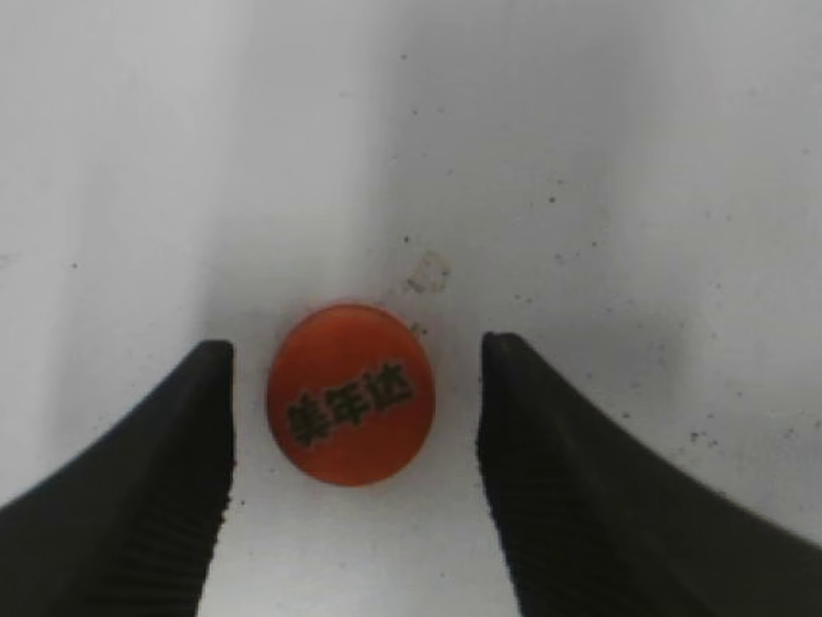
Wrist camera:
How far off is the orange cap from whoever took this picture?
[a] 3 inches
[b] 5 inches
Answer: [b]
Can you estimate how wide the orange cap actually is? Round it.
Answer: 1 inch.
